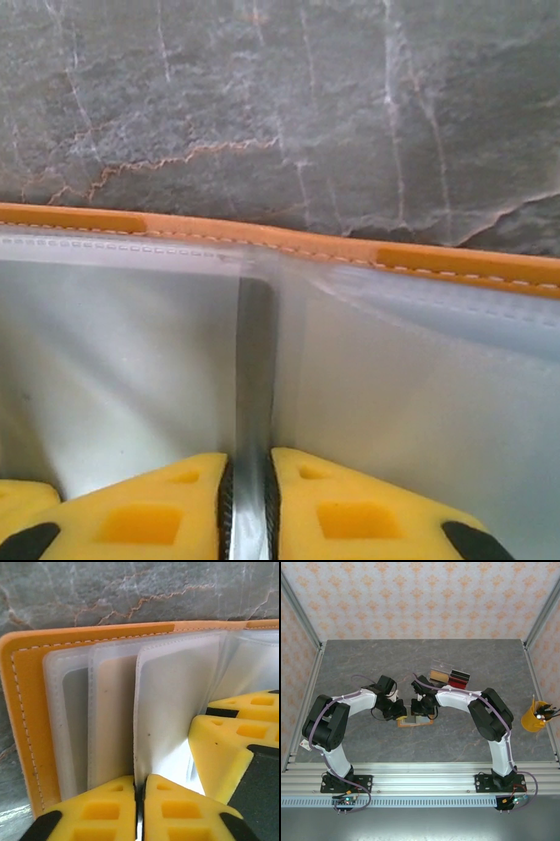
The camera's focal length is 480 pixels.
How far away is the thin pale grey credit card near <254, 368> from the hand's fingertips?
2.3 cm
